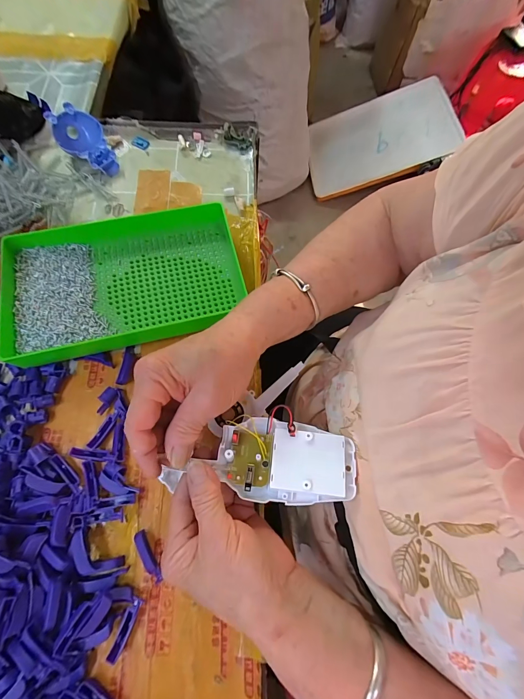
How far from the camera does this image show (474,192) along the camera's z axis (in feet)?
0.69

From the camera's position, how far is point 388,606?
21.6cm

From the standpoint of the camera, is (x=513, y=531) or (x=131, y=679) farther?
(x=131, y=679)

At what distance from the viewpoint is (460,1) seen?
1.14 m

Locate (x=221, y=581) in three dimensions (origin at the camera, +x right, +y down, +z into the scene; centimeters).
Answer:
(-2.6, 14.8, 20.2)

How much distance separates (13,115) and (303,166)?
1.16 metres

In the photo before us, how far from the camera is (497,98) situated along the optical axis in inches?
48.09

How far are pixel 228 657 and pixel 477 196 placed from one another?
0.39 meters

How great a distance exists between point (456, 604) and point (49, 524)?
295 mm

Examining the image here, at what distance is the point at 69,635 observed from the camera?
23.2 centimetres

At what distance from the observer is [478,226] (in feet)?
0.69

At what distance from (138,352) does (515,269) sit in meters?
0.32

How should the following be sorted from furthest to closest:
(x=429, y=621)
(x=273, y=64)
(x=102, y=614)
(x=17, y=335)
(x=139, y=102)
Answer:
(x=139, y=102) > (x=273, y=64) > (x=17, y=335) > (x=102, y=614) > (x=429, y=621)

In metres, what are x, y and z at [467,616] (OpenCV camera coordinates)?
(0.102, 0.133, 0.157)

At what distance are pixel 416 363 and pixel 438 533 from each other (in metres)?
0.10

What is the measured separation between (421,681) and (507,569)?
12.8 centimetres

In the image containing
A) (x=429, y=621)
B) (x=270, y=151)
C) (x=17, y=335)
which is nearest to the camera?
(x=429, y=621)

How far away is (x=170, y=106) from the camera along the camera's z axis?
137.8 cm

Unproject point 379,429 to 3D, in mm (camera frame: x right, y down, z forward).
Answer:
(81, 55, 218)

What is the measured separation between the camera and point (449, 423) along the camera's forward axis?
0.597 feet

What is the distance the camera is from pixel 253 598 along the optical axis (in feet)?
0.64

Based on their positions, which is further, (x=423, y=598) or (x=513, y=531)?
(x=423, y=598)

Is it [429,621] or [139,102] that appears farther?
[139,102]
